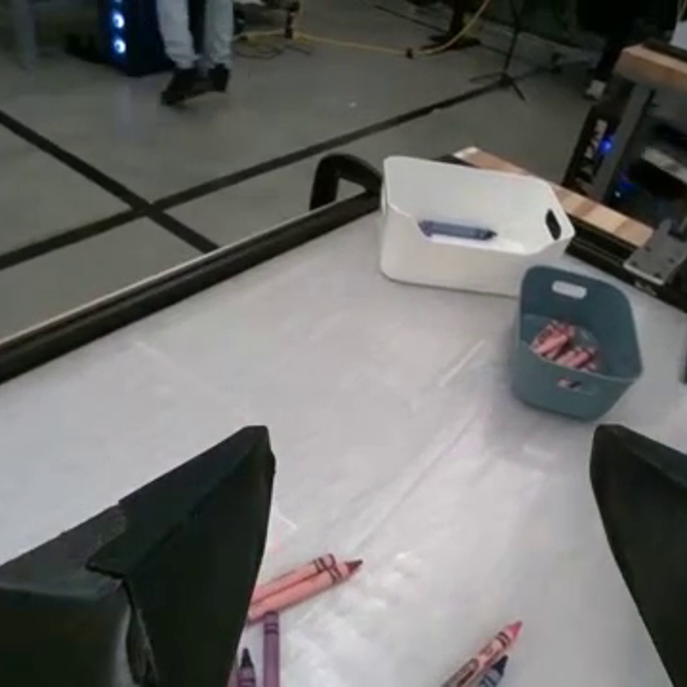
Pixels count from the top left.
Query: Suppose the pink crayon at (325, 562) and the red crayon at (491, 651) swapped positions. From the camera's view, which side of the red crayon at (491, 651) would the pink crayon at (325, 562) sit on, right or left?
Result: right
Query: In a horizontally flipped copy of this photo, which side would the red crayon at (491, 651) be on compared with the pink crayon at (325, 562), right or left?
Result: left
Query: Scanning this image left to right, as in English, would you reach the small blue-grey bin at (563, 296) before or after the centre?
Result: after
